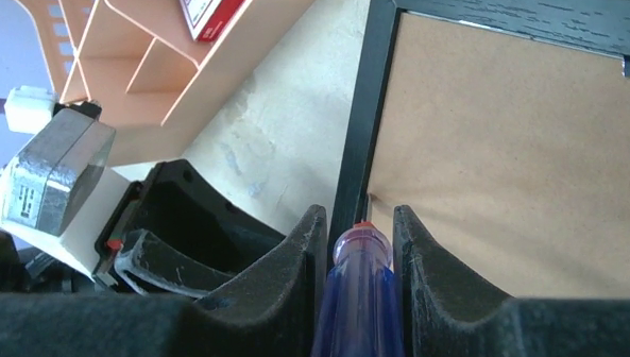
Prompt: Which one is deeper in the image, the spot at pixel [222, 41] or the spot at pixel [524, 292]? Answer in a sentence.
Response: The spot at pixel [222, 41] sits farther back.

Prompt: Range to the spot at pixel [167, 29]? I need it in centimeters. Tell me briefly.
Response: Estimated at 32.0 cm.

Prompt: How much distance separates the camera from the spot at pixel [433, 0]? I need it in centimeters. Tell me briefly.
Response: 19.6 cm.

